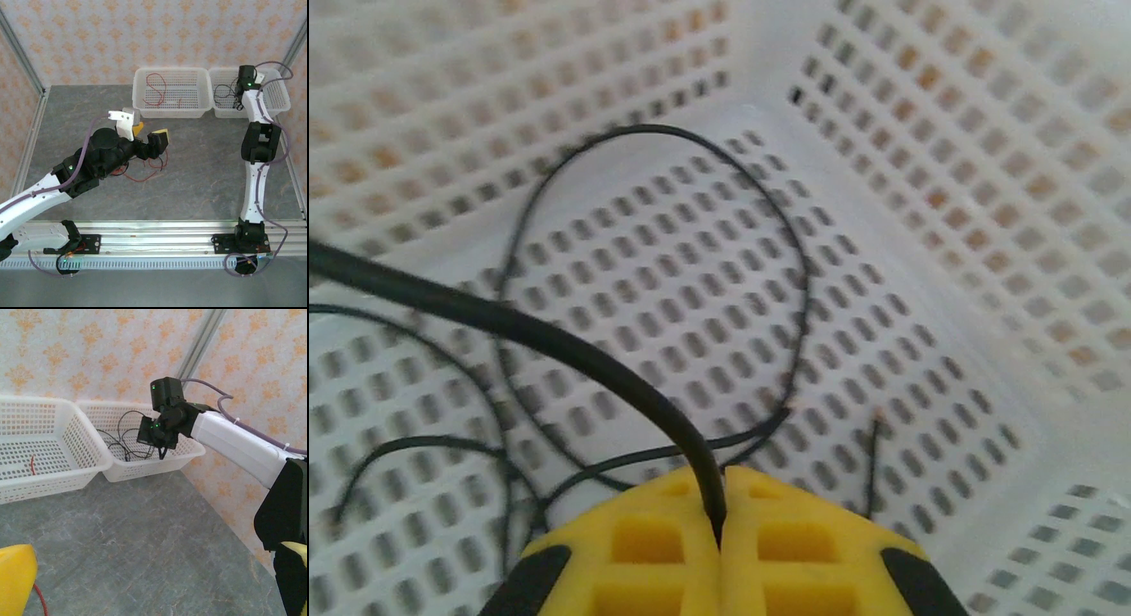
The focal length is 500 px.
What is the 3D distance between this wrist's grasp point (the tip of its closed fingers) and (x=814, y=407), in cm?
9.0

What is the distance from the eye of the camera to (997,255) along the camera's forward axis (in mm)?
174

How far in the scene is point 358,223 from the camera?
16.4 centimetres

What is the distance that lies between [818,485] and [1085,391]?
0.096m

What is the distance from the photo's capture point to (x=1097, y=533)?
14.8cm

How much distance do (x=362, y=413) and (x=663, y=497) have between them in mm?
135

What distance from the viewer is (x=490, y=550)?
0.493 ft

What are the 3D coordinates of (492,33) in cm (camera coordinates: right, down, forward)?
(-6.8, -8.0, 14.6)

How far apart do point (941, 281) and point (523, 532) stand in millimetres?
170

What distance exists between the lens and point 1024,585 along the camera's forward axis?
148 mm

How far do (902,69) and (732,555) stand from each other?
0.169m

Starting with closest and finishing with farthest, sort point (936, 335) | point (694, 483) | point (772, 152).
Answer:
1. point (694, 483)
2. point (936, 335)
3. point (772, 152)

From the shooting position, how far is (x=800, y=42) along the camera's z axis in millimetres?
197

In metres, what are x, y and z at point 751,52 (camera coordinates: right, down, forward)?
(0.011, -0.104, 0.205)

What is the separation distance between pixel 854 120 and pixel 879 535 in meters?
0.169

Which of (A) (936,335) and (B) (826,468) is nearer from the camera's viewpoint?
(B) (826,468)

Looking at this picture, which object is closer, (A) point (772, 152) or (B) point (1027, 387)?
(B) point (1027, 387)

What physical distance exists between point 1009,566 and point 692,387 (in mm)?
117

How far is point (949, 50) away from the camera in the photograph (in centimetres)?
15.8

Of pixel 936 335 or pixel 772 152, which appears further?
pixel 772 152

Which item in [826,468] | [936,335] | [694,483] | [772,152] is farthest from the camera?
[772,152]

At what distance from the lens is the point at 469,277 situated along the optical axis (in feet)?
0.590

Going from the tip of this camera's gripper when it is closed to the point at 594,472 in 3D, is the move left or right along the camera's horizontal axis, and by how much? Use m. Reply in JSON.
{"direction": "left", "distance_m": 0.042}

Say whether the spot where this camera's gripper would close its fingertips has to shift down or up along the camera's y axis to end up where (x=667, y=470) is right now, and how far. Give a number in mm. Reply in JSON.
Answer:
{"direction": "down", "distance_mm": 19}

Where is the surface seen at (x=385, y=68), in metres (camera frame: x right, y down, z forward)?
(-0.093, -0.064, 0.136)

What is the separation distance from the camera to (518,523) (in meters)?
0.153

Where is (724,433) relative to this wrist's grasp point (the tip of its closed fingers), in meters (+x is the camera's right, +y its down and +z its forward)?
(-0.001, 0.009, 0.077)
